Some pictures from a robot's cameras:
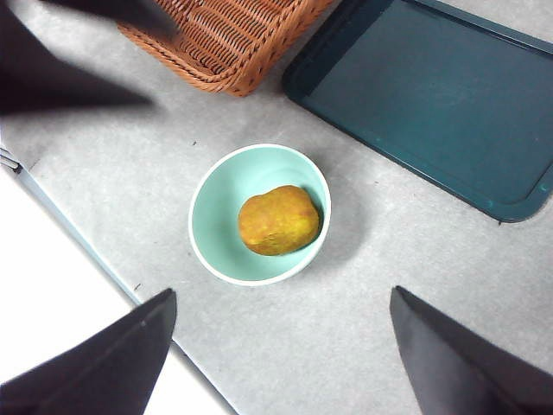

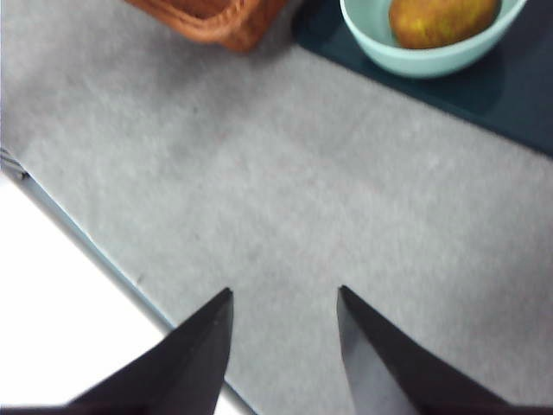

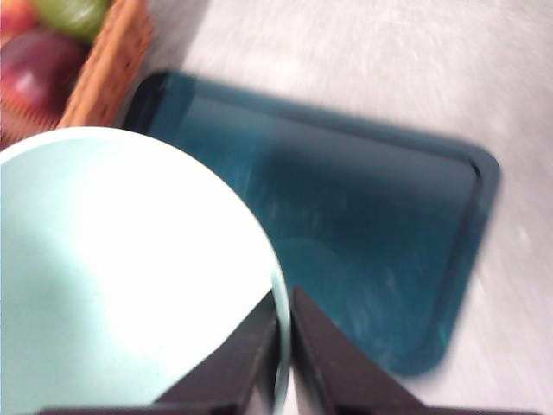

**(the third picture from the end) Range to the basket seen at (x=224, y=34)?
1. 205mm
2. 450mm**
2. 450mm

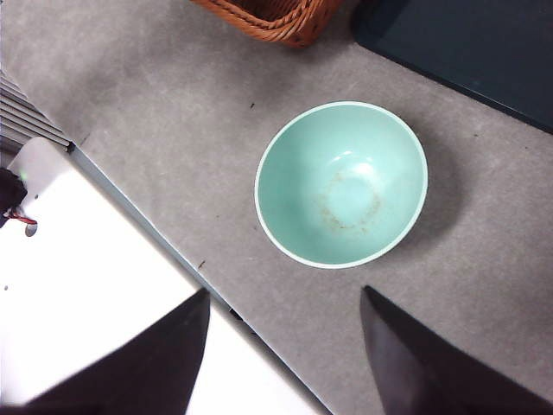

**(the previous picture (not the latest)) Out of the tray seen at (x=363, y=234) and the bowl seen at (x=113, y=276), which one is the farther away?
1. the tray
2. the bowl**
1. the tray

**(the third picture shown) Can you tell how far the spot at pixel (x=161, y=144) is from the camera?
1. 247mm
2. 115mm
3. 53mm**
2. 115mm

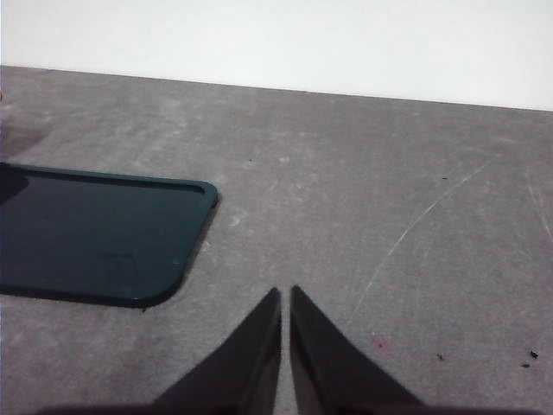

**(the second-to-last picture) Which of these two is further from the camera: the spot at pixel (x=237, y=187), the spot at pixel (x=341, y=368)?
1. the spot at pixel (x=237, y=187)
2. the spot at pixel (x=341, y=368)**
1. the spot at pixel (x=237, y=187)

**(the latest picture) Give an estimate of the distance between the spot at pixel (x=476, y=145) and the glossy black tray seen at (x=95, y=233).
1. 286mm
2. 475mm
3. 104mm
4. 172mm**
2. 475mm

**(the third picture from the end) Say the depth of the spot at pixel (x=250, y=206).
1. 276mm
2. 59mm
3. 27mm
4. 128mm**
1. 276mm

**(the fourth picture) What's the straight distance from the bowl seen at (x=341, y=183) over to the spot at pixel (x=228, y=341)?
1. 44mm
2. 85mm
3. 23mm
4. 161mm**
4. 161mm

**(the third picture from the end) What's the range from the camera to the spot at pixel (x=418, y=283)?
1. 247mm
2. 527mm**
1. 247mm

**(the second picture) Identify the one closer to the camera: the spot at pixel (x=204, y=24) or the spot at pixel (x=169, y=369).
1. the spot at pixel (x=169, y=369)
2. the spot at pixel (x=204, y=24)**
1. the spot at pixel (x=169, y=369)

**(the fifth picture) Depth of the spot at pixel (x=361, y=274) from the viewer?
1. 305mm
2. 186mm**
1. 305mm

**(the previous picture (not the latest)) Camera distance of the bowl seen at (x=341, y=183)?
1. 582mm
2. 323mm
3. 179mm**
2. 323mm

